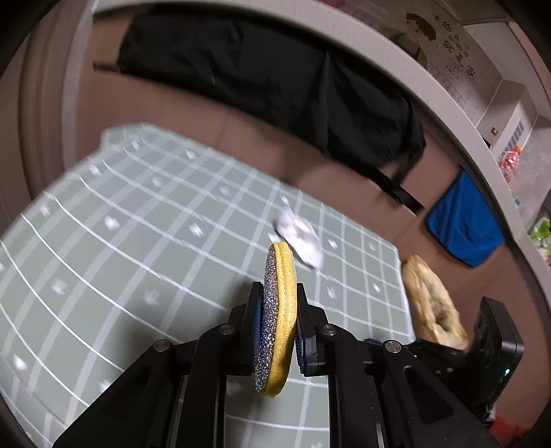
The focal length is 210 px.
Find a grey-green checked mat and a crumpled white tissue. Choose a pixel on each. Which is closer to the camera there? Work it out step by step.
Grey-green checked mat: pixel (138, 241), depth ≈ 19.0 cm
Crumpled white tissue: pixel (301, 240), depth ≈ 29.0 cm
Comparison: 19.0 < 29.0
Answer: grey-green checked mat
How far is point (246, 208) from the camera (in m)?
0.31
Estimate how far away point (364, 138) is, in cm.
31.6
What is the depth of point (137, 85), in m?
0.29
